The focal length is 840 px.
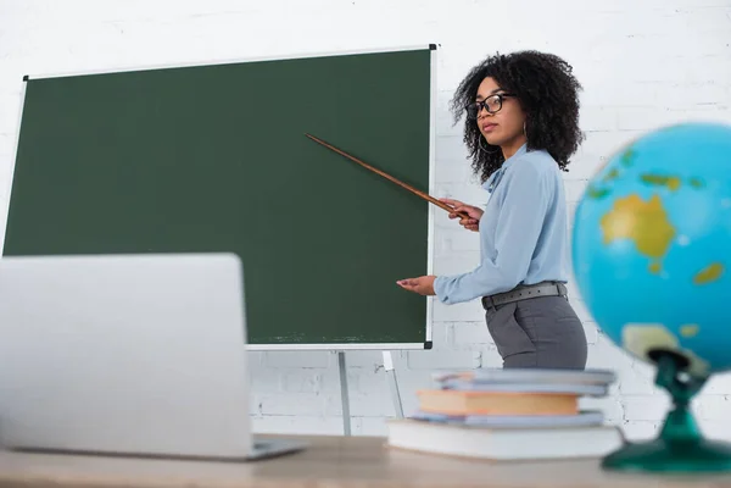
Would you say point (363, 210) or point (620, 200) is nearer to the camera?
point (620, 200)

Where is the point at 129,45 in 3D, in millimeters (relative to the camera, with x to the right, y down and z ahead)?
(-889, -746, 3160)

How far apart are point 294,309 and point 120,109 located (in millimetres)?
959

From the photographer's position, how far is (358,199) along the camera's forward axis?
100.0 inches

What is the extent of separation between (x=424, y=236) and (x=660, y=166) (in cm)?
168

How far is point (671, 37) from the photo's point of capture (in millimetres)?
2766

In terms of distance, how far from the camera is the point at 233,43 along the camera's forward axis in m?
3.07

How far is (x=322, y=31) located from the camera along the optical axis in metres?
3.01

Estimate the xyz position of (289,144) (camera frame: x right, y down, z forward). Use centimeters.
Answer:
(-24, -31, 264)

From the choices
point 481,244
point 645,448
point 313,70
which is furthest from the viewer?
point 313,70

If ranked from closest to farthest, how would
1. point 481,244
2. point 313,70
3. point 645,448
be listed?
1. point 645,448
2. point 481,244
3. point 313,70

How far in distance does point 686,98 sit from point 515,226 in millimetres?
1096

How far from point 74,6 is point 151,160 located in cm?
89

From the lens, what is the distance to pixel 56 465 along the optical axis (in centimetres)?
79

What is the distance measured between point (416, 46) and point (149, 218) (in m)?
1.02

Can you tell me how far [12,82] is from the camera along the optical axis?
3.22 m

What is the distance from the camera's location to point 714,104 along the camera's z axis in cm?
272

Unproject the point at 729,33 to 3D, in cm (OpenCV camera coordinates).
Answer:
(119, -69, 275)

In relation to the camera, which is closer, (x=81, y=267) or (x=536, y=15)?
(x=81, y=267)

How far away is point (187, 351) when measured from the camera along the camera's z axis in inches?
31.5

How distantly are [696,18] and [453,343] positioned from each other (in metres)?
1.33

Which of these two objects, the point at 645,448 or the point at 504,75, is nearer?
the point at 645,448

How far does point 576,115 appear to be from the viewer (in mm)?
2283
